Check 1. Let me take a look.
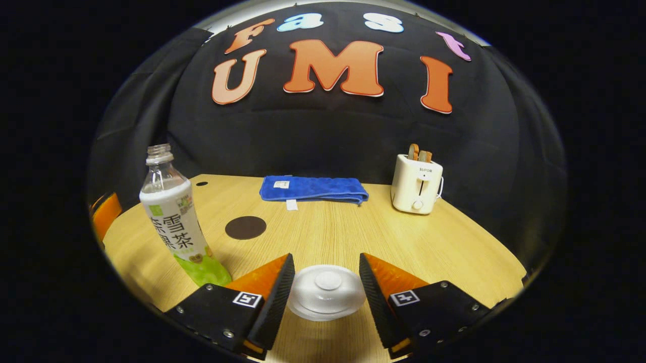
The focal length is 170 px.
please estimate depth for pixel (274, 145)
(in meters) 0.650 m.
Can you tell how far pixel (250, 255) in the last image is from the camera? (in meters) 0.246 m.
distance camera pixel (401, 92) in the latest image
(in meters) Looks like 0.519 m.
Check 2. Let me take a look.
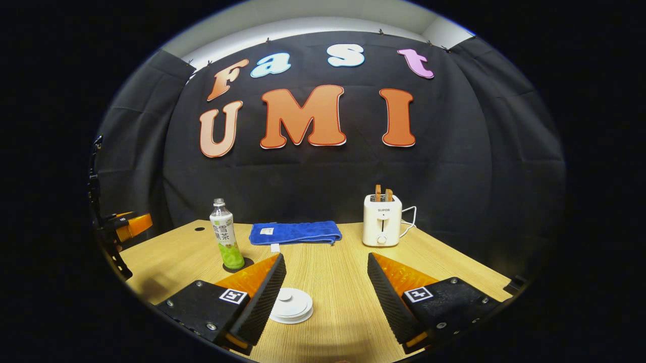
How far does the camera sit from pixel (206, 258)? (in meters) I'd estimate 0.377 m.
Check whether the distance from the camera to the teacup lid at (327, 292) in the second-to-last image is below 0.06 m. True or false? false
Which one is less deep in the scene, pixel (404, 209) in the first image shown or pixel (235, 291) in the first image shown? Going with pixel (235, 291) in the first image shown.
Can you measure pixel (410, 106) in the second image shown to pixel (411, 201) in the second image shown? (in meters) I get 0.575 m.
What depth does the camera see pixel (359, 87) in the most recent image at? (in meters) Maybe 0.669 m.
